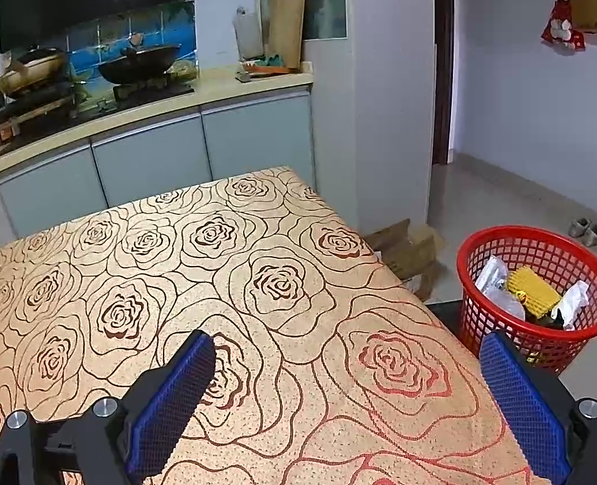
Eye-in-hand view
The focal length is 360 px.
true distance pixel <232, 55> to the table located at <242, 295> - 1.5 meters
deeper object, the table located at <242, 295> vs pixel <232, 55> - pixel <232, 55>
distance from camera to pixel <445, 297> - 1.2 meters
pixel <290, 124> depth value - 1.2 meters
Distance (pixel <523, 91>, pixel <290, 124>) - 1.5 meters
